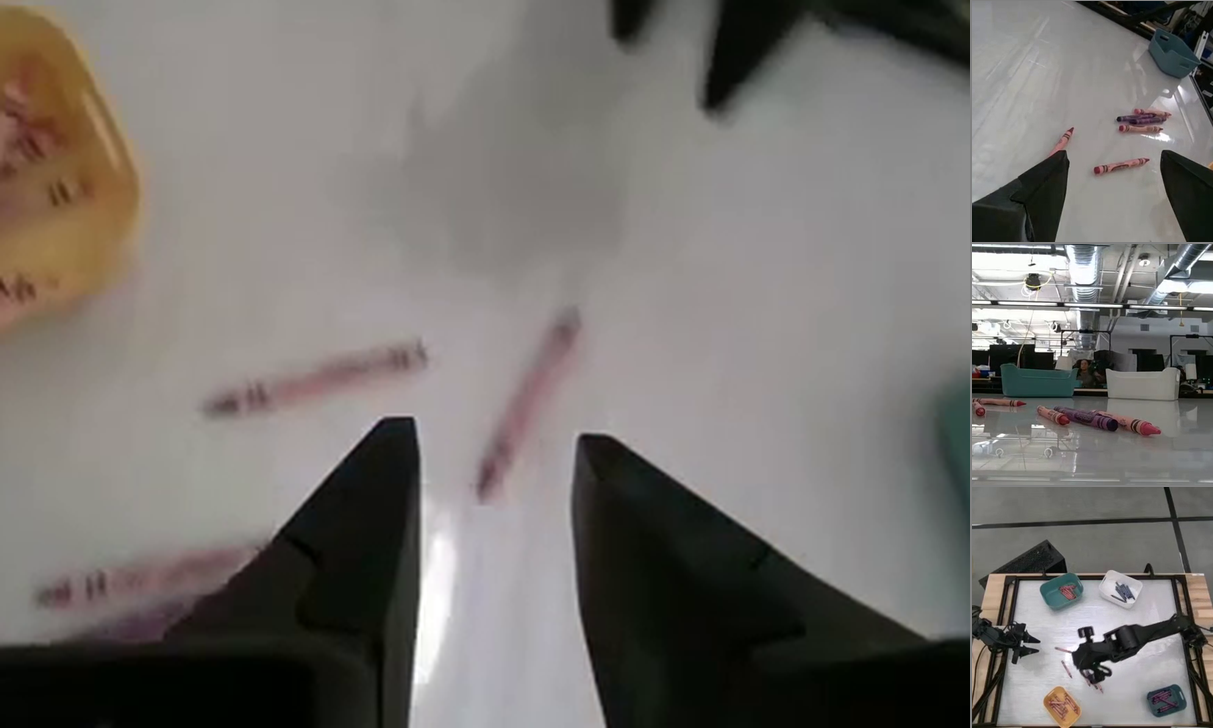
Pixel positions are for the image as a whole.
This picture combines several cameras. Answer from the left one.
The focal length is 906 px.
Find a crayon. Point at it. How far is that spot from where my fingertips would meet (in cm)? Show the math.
Where the fingertips would meet: pixel (504, 472), depth ≈ 10.9 cm
Crayon: pixel (524, 398), depth ≈ 39.6 cm
Forward = object depth - fingertip depth = 39.6 - 10.9 = 28.7 cm
Right of the fingertips ≈ 3.7 cm
Down from the fingertips ≈ 1.6 cm
Straight-line distance = √(forward² + right² + down²) = √(28.7² + 3.7² + 1.6²) = 29.0 cm
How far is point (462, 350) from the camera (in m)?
0.396
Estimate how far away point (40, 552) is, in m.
0.333
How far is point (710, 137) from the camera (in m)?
0.461
